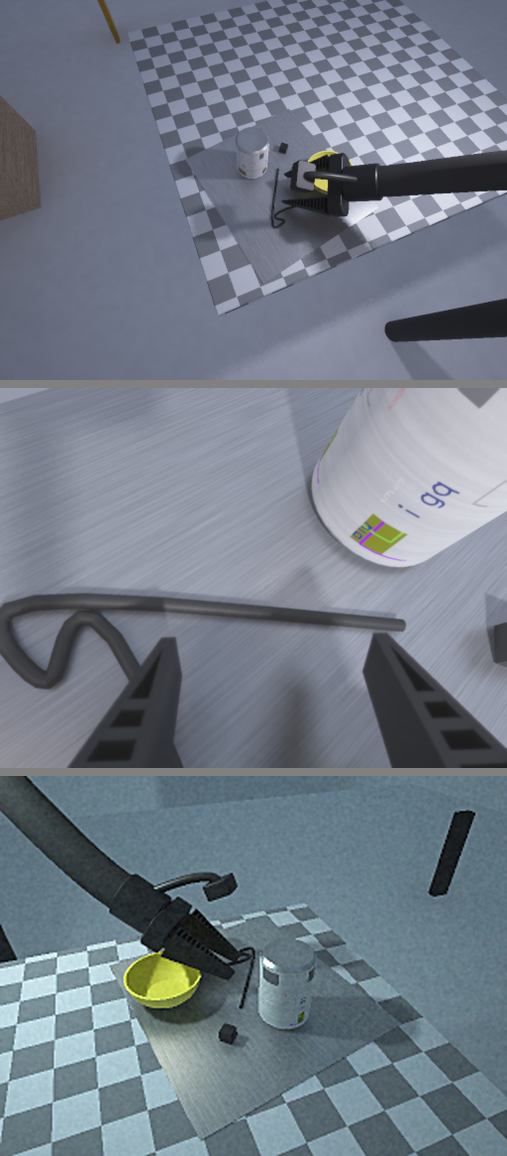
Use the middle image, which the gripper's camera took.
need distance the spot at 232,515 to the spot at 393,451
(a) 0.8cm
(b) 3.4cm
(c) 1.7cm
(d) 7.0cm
(d) 7.0cm
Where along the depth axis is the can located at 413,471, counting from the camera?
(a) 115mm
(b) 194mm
(a) 115mm
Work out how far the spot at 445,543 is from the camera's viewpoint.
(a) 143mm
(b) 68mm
(a) 143mm
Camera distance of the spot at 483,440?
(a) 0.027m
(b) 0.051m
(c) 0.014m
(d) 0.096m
(d) 0.096m
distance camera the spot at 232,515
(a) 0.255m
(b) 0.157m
(b) 0.157m
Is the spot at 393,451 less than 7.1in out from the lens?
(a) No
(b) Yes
(b) Yes
